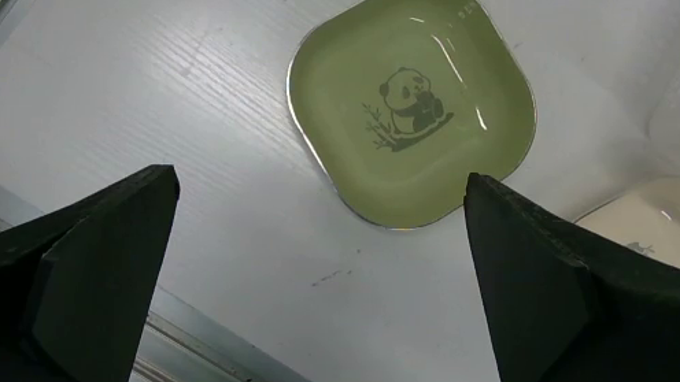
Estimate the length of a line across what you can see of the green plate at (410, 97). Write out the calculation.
Real span ≈ 14.2 cm
Opposite edges: (318, 159), (504, 46)
Span in pixels = √((504 - 318)² + (159 - 46)²) = 218 px
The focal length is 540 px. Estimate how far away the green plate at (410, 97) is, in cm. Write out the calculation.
Depth = focal length · real span / span in pixels = 540 · 14.2 / 218 = 35.2 cm
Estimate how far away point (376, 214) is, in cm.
35.1
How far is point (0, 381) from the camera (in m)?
0.075
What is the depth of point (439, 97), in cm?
37.0
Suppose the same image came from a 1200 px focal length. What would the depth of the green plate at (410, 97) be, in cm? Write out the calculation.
Depth = focal length · real span / span in pixels = 1200 · 14.2 / 218 = 78.2 cm
